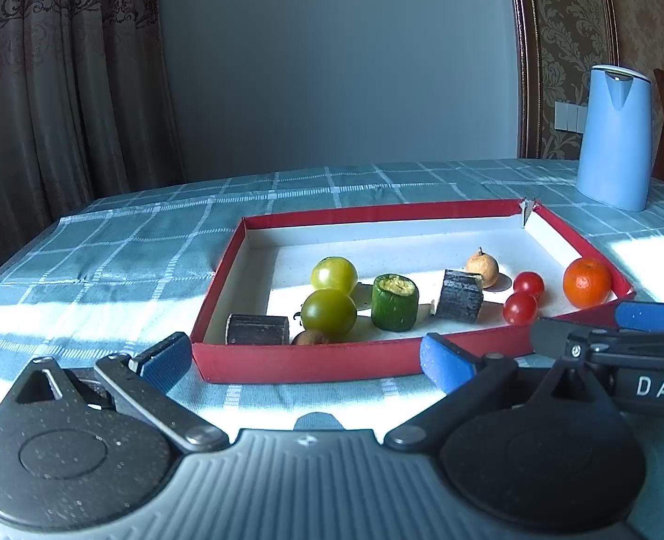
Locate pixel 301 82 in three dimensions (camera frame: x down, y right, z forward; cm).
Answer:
(-61.6, -9.3, 102.7)

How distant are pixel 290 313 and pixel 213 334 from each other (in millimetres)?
61

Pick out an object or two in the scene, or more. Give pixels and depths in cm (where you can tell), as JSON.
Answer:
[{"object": "orange", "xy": [586, 282], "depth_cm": 21.6}, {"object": "light blue kettle", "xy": [614, 136]}, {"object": "small brown fruit", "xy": [482, 268]}, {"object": "shallow red tray", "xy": [316, 365], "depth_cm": 18.5}, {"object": "green cucumber chunk", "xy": [394, 303], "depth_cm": 22.6}]

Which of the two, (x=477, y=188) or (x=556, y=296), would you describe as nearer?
(x=556, y=296)

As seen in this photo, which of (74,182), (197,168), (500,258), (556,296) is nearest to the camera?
(556,296)

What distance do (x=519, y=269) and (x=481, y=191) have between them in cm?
21.9

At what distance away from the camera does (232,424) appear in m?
0.171

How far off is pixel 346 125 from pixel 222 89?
456 mm

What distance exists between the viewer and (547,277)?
10.71 inches

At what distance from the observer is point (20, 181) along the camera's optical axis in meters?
0.577

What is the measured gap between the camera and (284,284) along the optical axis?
28.7 cm

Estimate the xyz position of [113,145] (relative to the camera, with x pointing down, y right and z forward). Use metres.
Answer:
(-0.355, -0.627, 0.815)

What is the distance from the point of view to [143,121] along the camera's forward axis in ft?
3.218

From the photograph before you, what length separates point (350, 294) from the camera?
270 millimetres

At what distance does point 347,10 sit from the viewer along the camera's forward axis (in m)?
0.884

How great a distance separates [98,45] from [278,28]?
0.580 meters

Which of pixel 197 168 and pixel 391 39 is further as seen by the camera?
pixel 197 168

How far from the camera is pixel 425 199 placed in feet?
1.476
